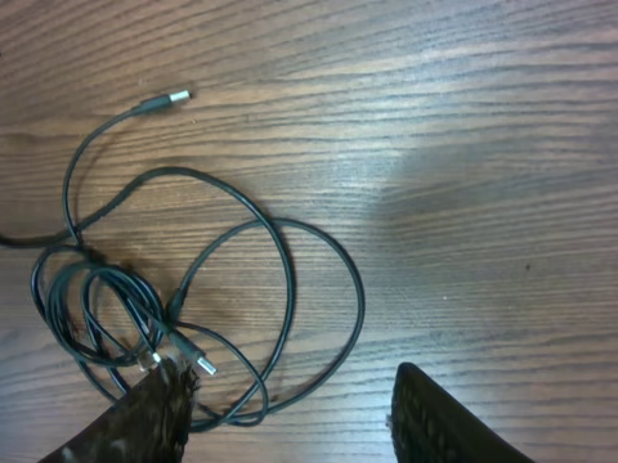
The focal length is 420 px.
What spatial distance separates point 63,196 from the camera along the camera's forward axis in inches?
11.75

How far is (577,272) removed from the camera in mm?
232

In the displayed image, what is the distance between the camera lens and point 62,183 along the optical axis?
0.304 meters

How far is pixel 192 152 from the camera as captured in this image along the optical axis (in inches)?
10.77

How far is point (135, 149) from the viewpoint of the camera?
28.3 centimetres

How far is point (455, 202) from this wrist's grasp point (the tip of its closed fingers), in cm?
17.6

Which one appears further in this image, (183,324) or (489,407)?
(183,324)

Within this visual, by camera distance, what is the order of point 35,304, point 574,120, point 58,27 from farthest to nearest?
point 35,304 → point 58,27 → point 574,120

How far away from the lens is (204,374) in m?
0.307

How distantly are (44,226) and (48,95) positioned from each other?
0.098m

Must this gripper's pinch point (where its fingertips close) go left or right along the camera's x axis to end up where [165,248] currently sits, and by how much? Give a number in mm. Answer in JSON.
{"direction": "left", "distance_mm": 99}

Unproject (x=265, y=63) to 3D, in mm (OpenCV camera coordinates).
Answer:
(-26, -101, 251)

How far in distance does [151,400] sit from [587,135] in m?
0.239

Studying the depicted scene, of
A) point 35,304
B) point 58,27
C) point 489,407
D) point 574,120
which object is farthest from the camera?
point 35,304

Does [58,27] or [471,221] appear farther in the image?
[58,27]

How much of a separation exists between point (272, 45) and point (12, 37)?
7.74 inches

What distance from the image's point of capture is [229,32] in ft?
0.827

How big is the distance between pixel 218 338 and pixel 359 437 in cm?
11.9

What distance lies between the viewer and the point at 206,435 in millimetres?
317

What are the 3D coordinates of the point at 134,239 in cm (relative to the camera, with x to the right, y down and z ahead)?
(-12.6, 0.6, 29.8)

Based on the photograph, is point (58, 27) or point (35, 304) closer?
point (58, 27)

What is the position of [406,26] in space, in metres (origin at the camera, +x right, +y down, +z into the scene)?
(0.053, -0.112, 0.228)

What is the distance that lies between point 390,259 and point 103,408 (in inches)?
10.46

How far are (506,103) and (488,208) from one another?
57 millimetres

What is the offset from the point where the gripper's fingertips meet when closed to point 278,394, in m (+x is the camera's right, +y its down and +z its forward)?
(-0.019, 0.080, 0.199)

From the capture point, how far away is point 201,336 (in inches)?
11.82

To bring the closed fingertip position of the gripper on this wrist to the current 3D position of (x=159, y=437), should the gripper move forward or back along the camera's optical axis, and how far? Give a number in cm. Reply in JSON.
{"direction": "back", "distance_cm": 2.6}
